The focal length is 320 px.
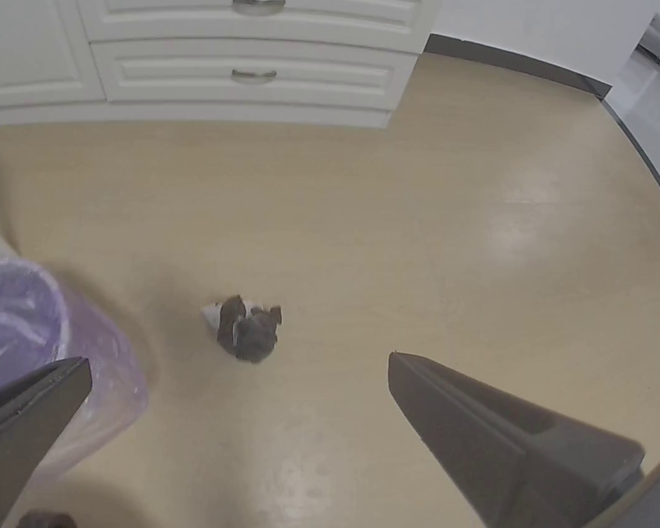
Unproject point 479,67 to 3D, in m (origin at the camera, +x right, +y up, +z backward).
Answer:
(0.726, 0.829, -1.302)

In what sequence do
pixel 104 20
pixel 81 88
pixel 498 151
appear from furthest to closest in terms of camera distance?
pixel 498 151 → pixel 81 88 → pixel 104 20

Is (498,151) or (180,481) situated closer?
(180,481)

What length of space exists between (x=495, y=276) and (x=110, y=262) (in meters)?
0.872

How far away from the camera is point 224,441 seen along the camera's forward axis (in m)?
0.503

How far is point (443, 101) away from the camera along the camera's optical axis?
1086 millimetres

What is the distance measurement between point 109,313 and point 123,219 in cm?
21.7

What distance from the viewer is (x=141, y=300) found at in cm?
55.5

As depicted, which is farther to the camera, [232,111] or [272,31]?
[232,111]

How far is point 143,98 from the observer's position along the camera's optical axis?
667mm

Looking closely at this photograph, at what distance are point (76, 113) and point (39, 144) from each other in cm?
14.5

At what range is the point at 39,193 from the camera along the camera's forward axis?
56.7cm

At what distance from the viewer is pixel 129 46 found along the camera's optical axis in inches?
20.63

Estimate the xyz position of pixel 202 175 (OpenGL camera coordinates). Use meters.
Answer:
(-0.298, 0.209, -0.711)

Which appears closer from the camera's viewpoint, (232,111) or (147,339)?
(147,339)

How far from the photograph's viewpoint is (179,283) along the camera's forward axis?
0.591 meters

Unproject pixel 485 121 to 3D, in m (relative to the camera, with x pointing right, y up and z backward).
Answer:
(0.584, 0.478, -1.095)

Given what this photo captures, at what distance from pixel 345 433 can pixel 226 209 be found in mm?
506

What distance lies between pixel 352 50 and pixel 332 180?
31.5 cm

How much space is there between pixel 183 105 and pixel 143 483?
2.797 ft

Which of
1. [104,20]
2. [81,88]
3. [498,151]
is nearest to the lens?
[104,20]

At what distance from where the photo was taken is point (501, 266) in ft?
2.669

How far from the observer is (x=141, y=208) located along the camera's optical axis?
63.3 cm
